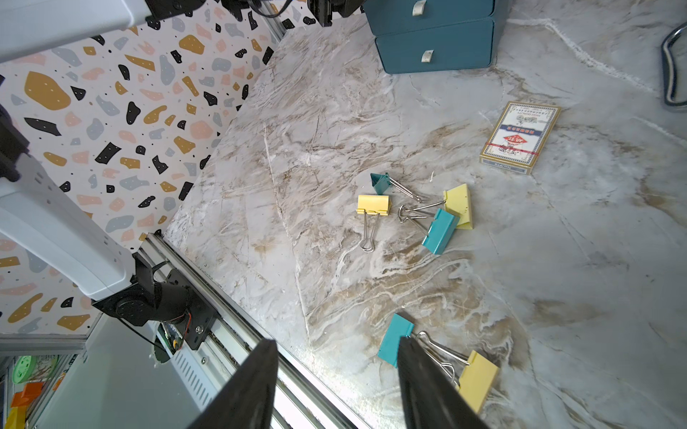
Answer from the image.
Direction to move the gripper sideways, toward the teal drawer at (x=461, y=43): right.
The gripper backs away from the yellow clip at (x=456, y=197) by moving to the left.
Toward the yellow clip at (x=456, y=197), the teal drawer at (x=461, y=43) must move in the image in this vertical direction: down.
